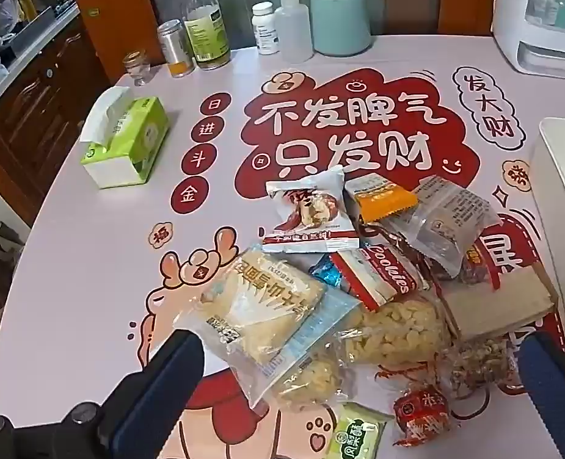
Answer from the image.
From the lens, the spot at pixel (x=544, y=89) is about 51 cm away.
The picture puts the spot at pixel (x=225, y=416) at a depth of 32 cm.
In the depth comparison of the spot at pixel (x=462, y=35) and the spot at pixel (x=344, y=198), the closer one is the spot at pixel (x=344, y=198).
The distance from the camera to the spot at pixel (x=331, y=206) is 37 cm.
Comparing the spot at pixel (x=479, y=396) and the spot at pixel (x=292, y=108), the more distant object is the spot at pixel (x=292, y=108).
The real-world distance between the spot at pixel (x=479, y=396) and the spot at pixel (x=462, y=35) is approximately 72 cm.
